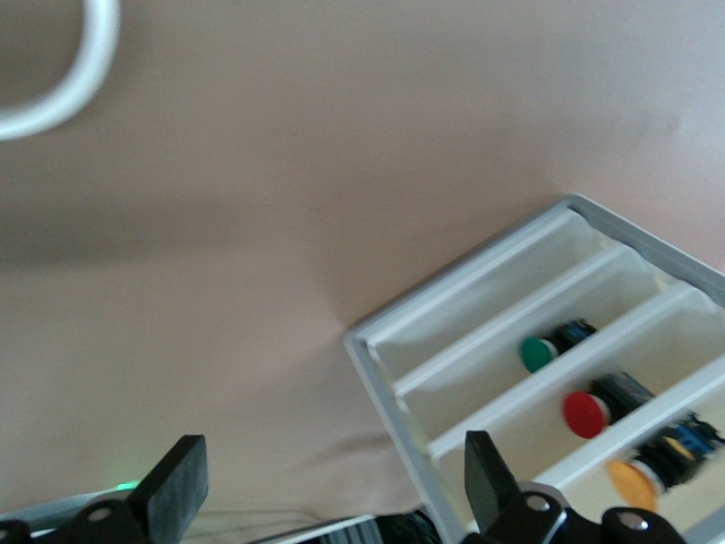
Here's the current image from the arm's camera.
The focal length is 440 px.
Verify: point (159, 347) has smaller depth from the camera than point (672, 399). No.
nearer the camera? point (363, 168) or point (213, 82) Point (213, 82).
Tell me the distance from the camera to point (445, 234). A rough figure will do. Write numbers in words. Forty-three centimetres.
